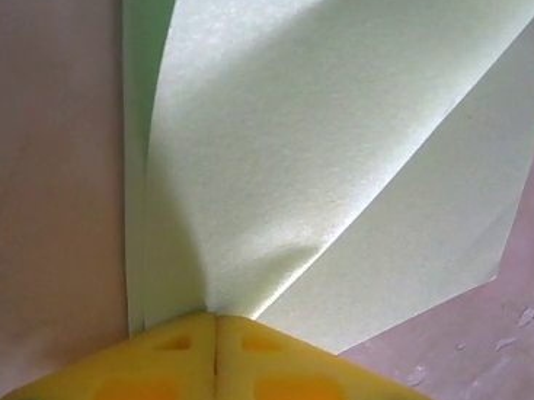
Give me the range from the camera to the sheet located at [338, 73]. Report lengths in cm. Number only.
8.1
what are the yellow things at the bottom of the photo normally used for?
gripping and picking things up
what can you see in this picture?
a close-up of pale green folded paper on a pinkish-brown surface, with the yellow gripper fingers at the bottom edge.
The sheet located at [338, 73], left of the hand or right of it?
right
